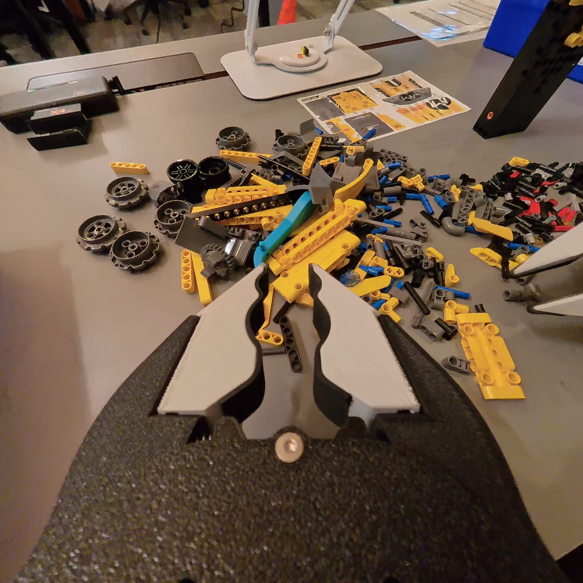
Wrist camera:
### From the camera, how far is the grey table at (94, 315)? Tell me briefly.
From the viewpoint of this photo, the grey table at (94, 315) is 18.7 cm away.

### Distance, the grey table at (94, 315) to the sticker sheet at (385, 104)? Tell me briefly.
From the grey table at (94, 315) to the sticker sheet at (385, 104) it is 41.5 cm.

### Tell me whether the sticker sheet at (385, 104) is closer to the camera than pixel (389, 38). Reply YES or NO.
YES

